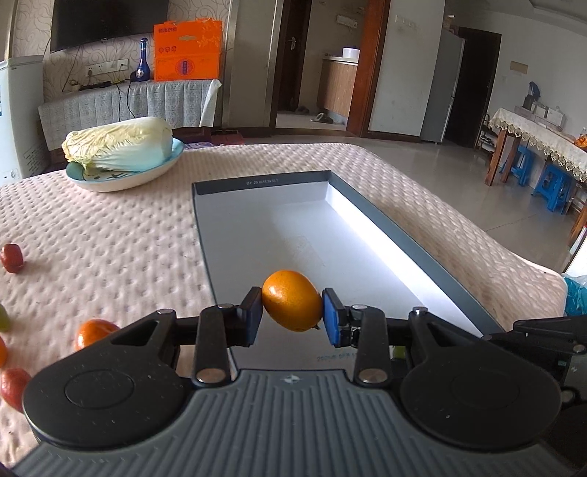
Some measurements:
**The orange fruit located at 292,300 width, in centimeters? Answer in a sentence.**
The orange fruit located at 292,300 is approximately 2.7 cm in width.

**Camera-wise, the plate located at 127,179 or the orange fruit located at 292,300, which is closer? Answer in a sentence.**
Between the plate located at 127,179 and the orange fruit located at 292,300, the one closer to the camera is the orange fruit.

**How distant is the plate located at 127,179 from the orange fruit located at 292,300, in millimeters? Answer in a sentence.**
distance from the orange fruit located at 292,300 to the plate located at 127,179 is roughly 298 mm

